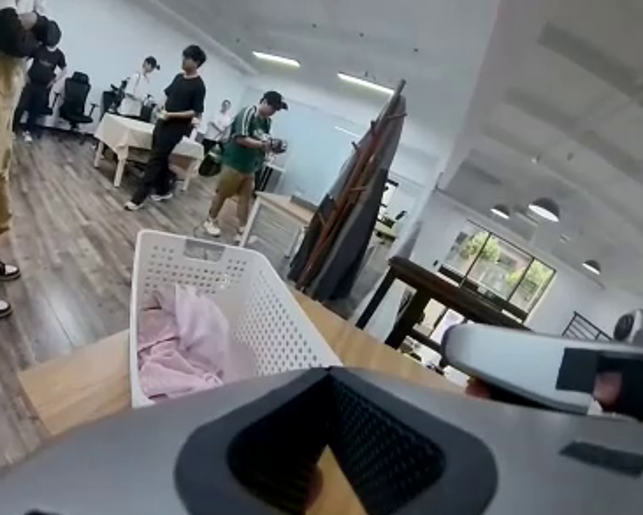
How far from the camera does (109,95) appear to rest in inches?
124.63

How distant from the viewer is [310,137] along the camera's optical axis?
16.858 feet

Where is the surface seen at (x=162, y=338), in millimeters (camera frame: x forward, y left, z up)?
(383, 254, -132)

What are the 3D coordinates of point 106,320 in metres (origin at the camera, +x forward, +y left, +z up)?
(1.206, 1.167, -0.359)

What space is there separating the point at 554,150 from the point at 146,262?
5.667 metres

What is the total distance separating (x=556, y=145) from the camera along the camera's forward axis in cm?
337.5

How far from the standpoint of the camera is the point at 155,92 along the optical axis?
3871 mm

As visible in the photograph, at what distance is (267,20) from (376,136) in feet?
16.553

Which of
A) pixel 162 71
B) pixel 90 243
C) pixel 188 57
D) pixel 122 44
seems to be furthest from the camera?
pixel 162 71

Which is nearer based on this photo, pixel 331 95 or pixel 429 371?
pixel 429 371

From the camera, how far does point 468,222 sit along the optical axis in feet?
18.248

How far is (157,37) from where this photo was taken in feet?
10.926

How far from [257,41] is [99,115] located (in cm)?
361.8

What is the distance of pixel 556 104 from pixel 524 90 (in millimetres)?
514

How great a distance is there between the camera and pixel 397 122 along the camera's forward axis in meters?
1.132

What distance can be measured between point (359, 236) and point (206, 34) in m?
5.567

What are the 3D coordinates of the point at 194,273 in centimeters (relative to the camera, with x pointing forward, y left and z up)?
(50.0, 25.3, -3.3)

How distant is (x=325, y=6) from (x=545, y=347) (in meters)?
5.066

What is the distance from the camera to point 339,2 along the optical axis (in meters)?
3.013

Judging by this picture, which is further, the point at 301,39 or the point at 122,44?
the point at 301,39

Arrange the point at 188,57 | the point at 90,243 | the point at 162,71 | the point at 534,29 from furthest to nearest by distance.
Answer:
the point at 162,71 → the point at 188,57 → the point at 90,243 → the point at 534,29

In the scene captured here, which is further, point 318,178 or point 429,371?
point 318,178

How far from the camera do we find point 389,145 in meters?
1.175
